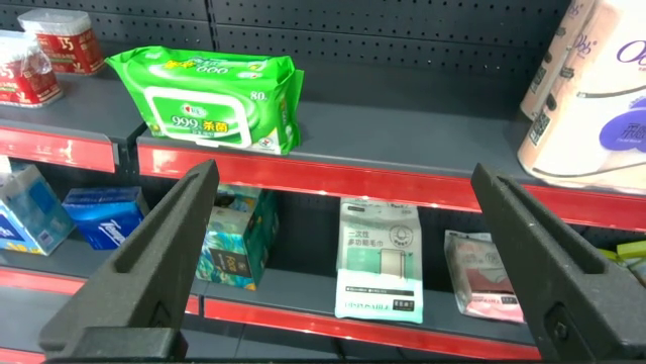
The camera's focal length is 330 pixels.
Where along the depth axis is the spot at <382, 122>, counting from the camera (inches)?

17.7 inches.

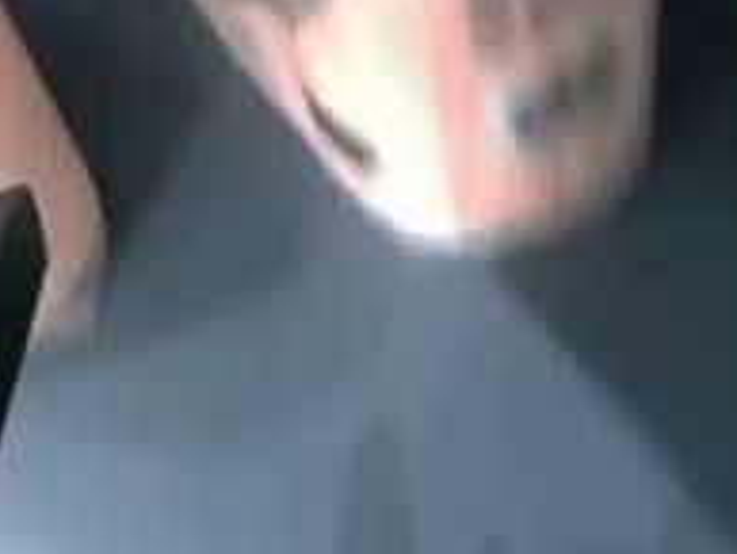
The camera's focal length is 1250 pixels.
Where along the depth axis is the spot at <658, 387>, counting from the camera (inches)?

10.7 inches.

